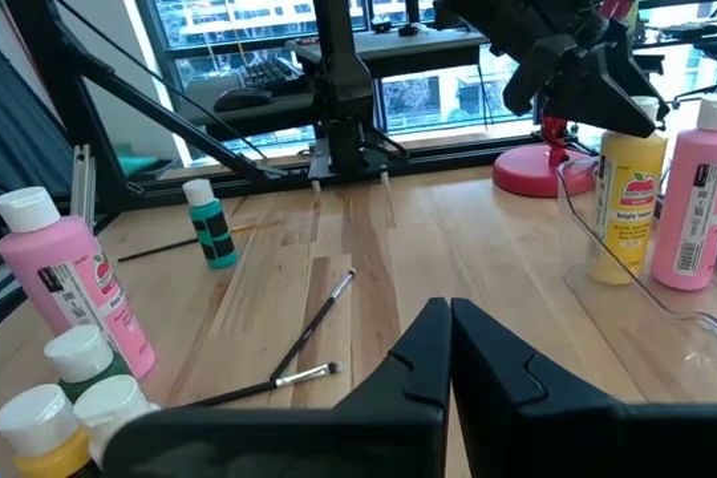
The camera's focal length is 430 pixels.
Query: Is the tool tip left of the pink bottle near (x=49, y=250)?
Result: no
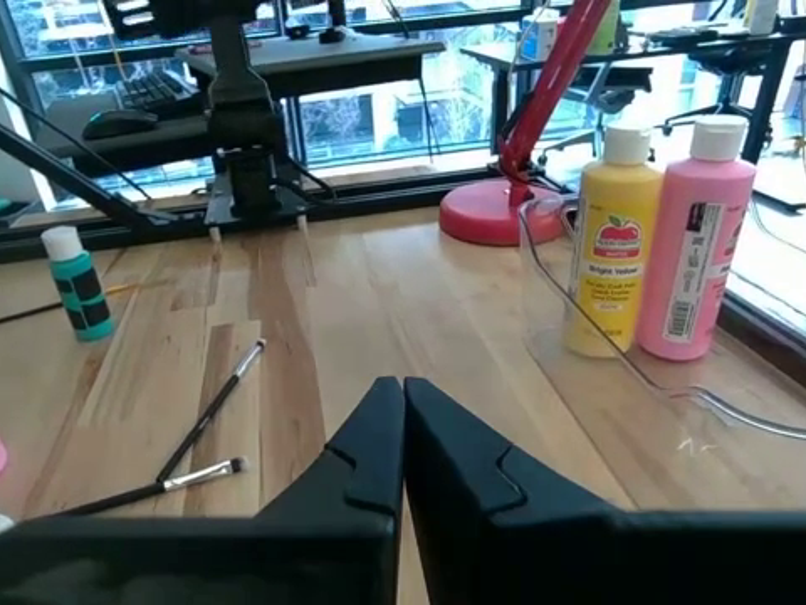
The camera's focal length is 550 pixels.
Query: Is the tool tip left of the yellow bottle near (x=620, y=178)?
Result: yes
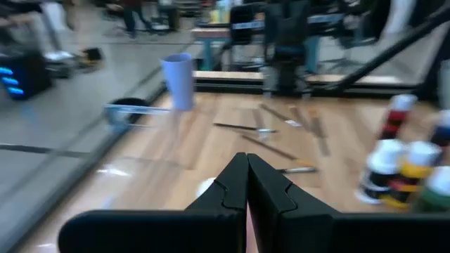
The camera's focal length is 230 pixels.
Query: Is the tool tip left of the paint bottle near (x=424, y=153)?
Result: yes
